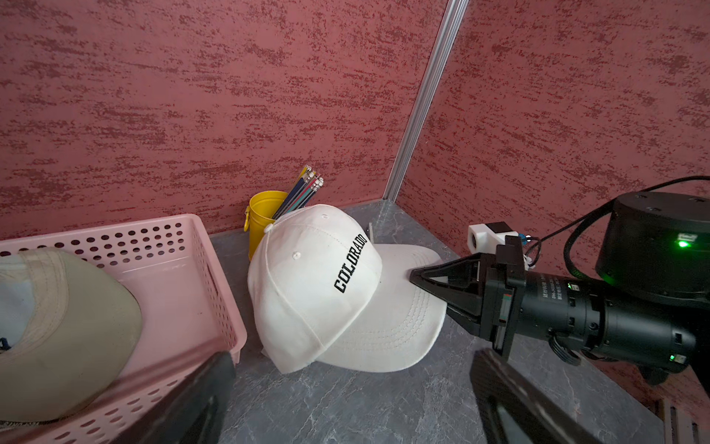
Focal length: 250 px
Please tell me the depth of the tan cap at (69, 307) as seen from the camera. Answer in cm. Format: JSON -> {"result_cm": 29.5}
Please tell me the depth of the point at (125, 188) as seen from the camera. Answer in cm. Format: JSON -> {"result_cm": 40.0}
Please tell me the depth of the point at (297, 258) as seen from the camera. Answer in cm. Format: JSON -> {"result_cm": 24.8}
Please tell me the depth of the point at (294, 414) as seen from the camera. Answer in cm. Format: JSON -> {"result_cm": 31.0}
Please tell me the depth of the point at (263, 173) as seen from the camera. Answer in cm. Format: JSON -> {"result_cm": 54.1}
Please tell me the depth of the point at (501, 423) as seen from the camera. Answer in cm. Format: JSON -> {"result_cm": 8.1}
